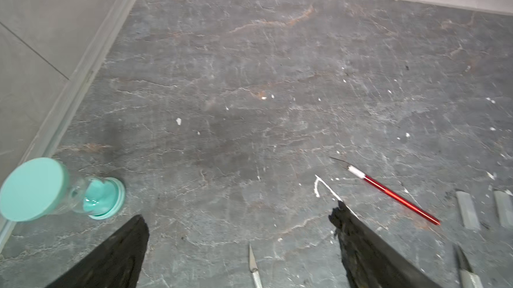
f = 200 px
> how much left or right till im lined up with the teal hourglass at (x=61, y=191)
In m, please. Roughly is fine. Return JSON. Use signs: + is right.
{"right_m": -0.14}
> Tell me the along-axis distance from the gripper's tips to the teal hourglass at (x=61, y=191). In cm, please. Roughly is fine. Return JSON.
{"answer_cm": 5}
